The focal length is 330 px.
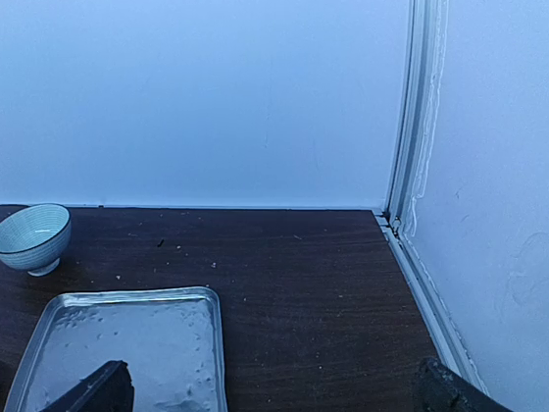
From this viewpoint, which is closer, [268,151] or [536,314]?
[536,314]

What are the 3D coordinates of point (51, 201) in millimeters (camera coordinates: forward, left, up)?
(512, 406, 8)

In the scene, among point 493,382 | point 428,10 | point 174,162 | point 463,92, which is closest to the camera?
point 493,382

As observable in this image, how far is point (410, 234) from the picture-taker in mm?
490

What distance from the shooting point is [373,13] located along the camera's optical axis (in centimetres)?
39.0

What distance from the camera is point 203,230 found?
43.8 centimetres

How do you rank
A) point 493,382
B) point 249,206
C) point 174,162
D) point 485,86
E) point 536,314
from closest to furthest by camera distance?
1. point 536,314
2. point 493,382
3. point 485,86
4. point 174,162
5. point 249,206

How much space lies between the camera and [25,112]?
43.4 cm

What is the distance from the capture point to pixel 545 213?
8.29 inches

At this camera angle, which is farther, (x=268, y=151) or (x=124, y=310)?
(x=268, y=151)

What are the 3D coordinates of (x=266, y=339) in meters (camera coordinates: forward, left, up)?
(0.281, 0.007, -0.120)

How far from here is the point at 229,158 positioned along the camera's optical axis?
0.487m

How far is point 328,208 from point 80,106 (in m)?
0.426

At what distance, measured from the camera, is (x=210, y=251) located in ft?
1.305

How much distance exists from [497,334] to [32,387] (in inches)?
16.88

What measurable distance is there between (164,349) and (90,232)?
0.796 feet

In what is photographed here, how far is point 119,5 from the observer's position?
1.225 ft

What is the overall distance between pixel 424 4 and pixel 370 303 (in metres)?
0.392

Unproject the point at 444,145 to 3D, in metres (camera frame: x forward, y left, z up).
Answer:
(0.393, -0.223, 0.079)

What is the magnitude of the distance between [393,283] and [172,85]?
1.269 feet

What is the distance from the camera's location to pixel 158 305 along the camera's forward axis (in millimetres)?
308

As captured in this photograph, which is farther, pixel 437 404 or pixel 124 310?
pixel 124 310

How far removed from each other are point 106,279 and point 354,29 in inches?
17.56
